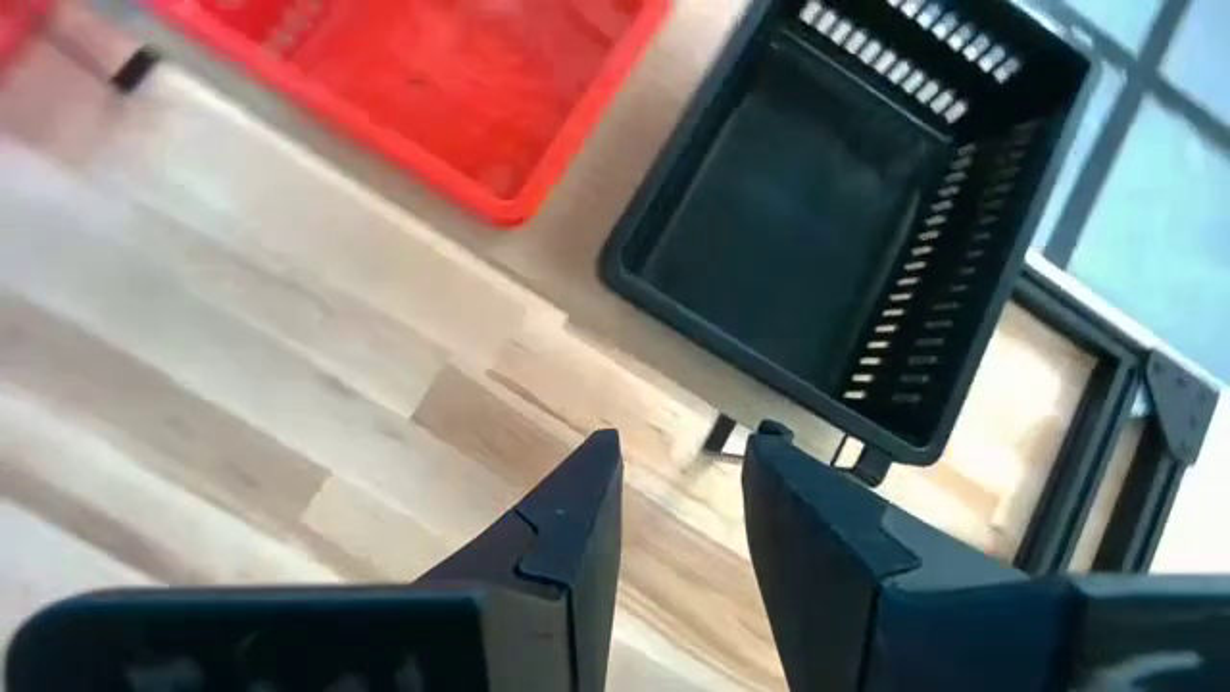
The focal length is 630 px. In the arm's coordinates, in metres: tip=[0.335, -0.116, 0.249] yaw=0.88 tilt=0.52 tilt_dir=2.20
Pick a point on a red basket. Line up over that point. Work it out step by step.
Red basket: pixel (467, 85)
Where the gripper would land: (581, 442)
Error right in the picture ≈ -0.071 m
Error up in the picture ≈ 0.215 m
Picture right, in the arm's axes = (cos(yaw), sin(yaw)) = (cos(0.88), sin(0.88)) = (0.637, 0.771)
Picture up, in the arm's axes = (-sin(yaw), cos(yaw)) = (-0.771, 0.637)
Move = error right * picture right + error up * picture up = -0.071 * (0.637, 0.771) + 0.215 * (-0.771, 0.637) = (-0.211, 0.082) m
New position = tip + move = (0.335, -0.116) + (-0.211, 0.082) = (0.124, -0.034) m
Length of the move = sqrt((-0.211)^2 + 0.082^2) = 0.226 m
Lined up before moving (within 0.02 m)? 0.226 >= 0.02, so no
